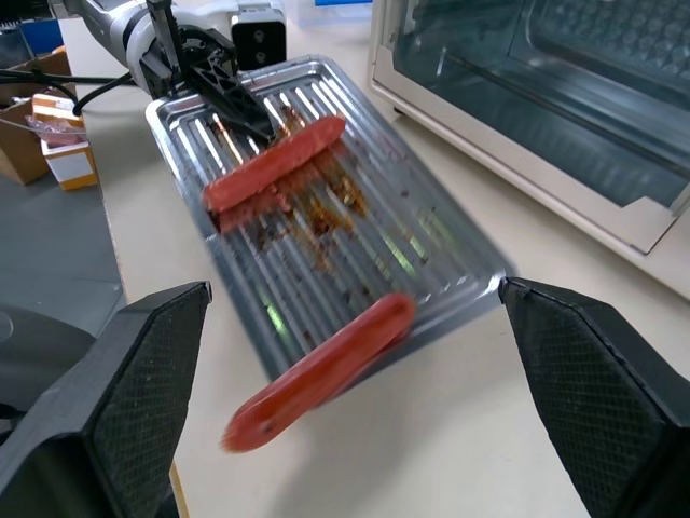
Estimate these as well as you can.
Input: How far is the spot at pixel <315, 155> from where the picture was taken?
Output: 11.7 inches
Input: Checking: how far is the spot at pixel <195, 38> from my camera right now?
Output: 12.2 inches
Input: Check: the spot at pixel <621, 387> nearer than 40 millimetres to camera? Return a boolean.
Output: false
